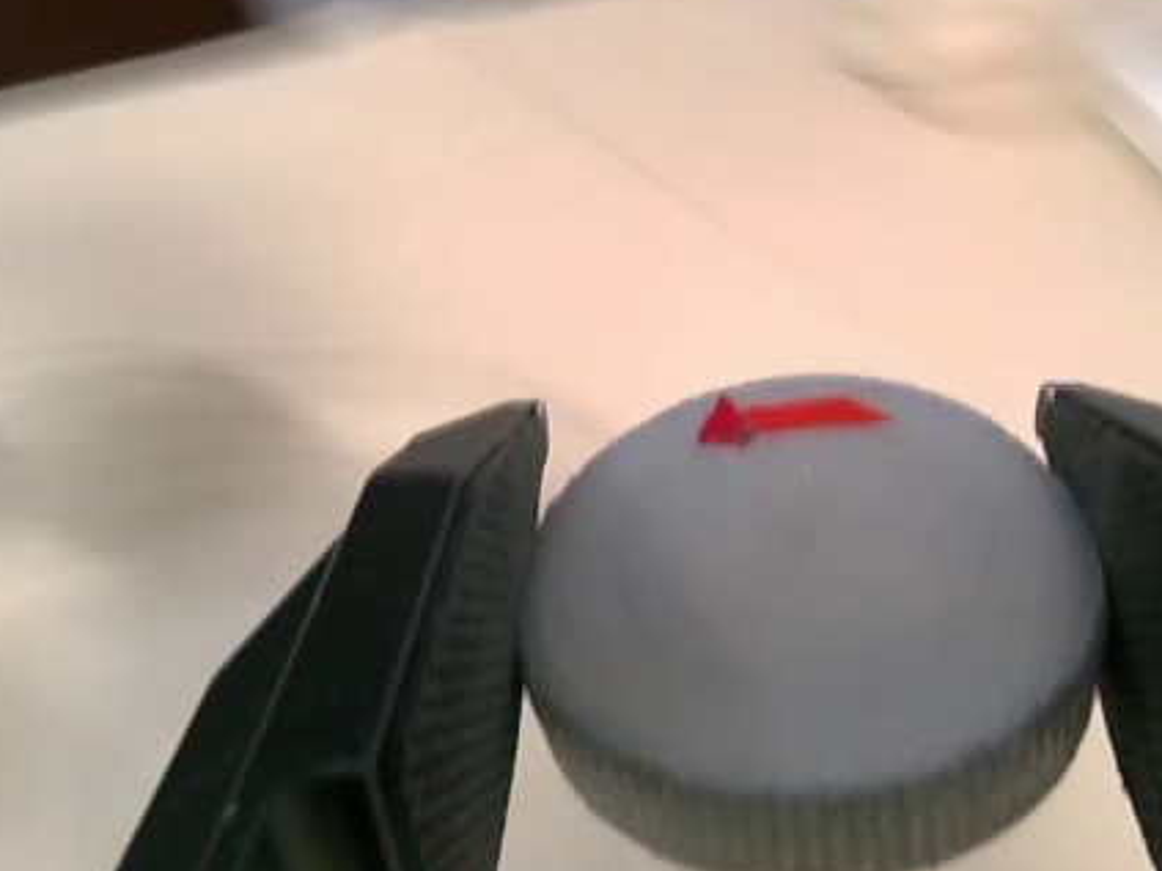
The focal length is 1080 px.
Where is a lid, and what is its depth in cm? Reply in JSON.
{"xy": [811, 627], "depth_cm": 7.8}
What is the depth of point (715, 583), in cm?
8.2
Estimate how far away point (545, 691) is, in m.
0.079
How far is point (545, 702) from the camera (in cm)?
7.8
